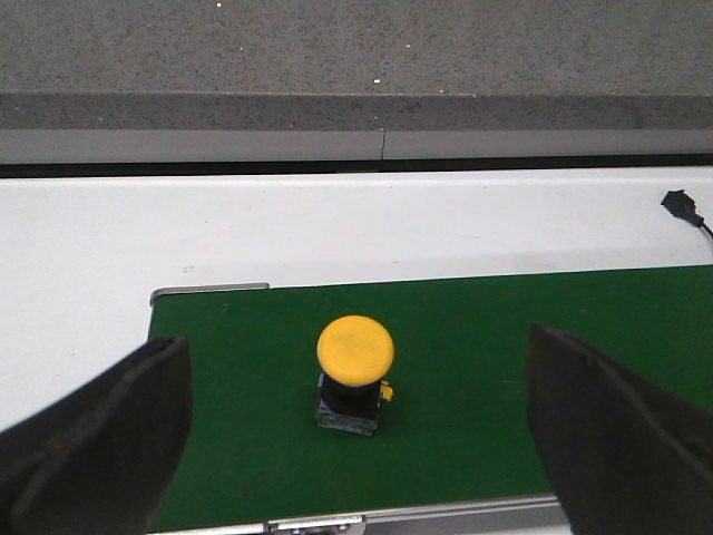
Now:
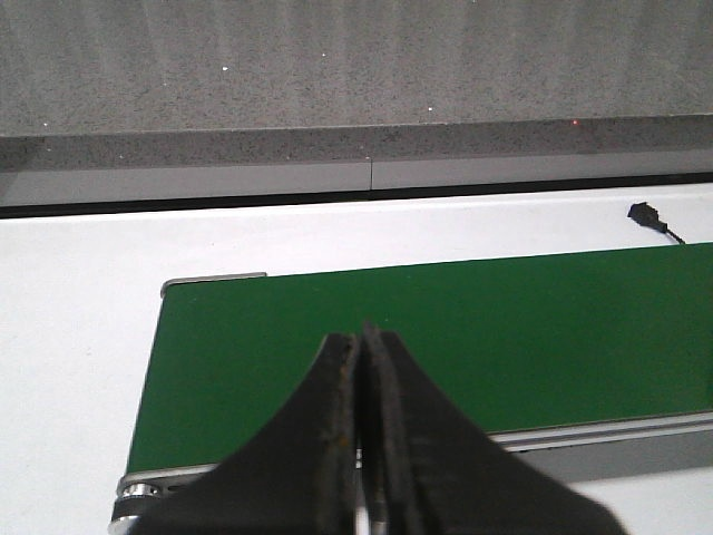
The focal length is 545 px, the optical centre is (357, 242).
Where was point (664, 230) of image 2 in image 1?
[699, 224]
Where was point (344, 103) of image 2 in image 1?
[358, 61]
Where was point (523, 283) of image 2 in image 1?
[553, 308]
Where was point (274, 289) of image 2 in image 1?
[277, 305]
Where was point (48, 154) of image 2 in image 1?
[16, 113]
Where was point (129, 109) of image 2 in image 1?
[108, 60]
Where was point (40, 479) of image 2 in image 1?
hidden
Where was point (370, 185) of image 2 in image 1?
[381, 155]
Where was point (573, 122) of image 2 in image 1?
[616, 99]
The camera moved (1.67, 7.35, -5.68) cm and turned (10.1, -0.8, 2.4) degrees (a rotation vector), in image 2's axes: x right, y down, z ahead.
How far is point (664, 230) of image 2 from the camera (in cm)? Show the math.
Match in image 1: (699, 224)
Lens distortion: small
With the camera's turn undone = (699, 224) rotated by (-10.1, 0.8, -2.4) degrees = (713, 306)
Shift in y = 306 − 230 = 76 px
Pixels from centre = 306 − 242 = 64 px
Depth = (focal length × move down − pixels from centre × move ahead) / shift = (545 × 7.35 − 64 × (-5.68)) / 76 = (4005.75 − (-363.52)) / 76 = 4369.27 / 76 = 57.5 cm
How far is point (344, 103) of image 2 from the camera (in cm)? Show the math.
Match in image 1: (358, 61)
Lens distortion: small
With the camera's turn undone = (358, 61) rotated by (-10.1, 0.8, -2.4) degrees = (360, 163)
Shift in y = 163 − 103 = 60 px
Pixels from centre = 163 − 242 = -79 px
Depth = (focal length × move down − pixels from centre × move ahead) / shift = (545 × 7.35 − (-79) × (-5.68)) / 60 = (4005.75 − 448.72) / 60 = 3557.03 / 60 = 59.3 cm
